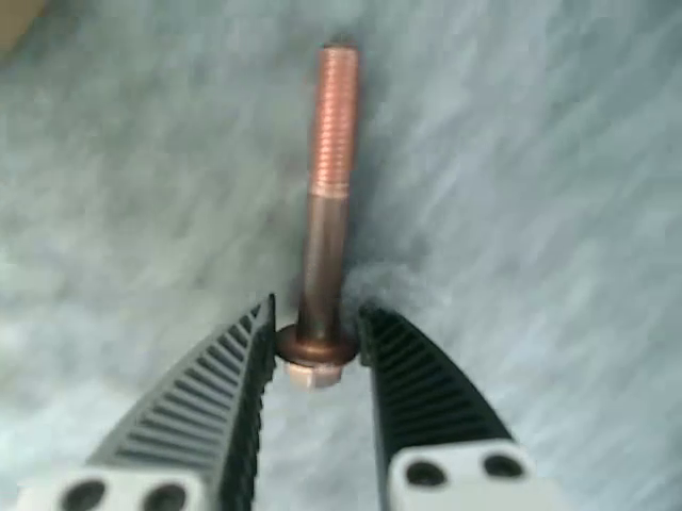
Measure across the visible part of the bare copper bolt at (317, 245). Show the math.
True size ≈ 7.9 cm
Edge pixels: (317, 387), (319, 51)
Size in pixels = √((319 - 317)² + (387 - 51)²) = 336 px
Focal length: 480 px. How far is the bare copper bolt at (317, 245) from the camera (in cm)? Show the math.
Distance from the camera = focal length × true size / size in pixels = 480 × 7.9 / 336 = 11.3 cm
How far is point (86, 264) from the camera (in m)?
0.128
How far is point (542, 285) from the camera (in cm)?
13.4
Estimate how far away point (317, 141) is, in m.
0.110
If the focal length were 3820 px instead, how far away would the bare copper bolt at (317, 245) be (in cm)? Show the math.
Distance from the camera = focal length × true size / size in pixels = 3820 × 7.9 / 336 = 89.8 cm
